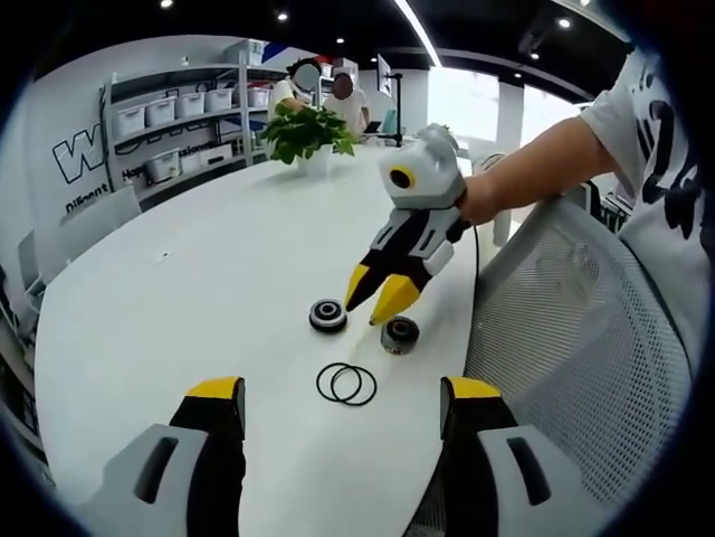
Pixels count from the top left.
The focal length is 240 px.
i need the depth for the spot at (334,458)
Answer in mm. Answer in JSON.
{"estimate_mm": 153}
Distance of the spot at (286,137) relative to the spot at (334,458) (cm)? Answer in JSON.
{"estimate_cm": 90}
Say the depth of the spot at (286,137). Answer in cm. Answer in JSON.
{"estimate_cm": 73}
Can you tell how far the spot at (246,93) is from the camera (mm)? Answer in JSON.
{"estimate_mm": 1713}
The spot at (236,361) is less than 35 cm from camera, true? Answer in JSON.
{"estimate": true}
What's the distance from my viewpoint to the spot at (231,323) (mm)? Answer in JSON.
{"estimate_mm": 271}
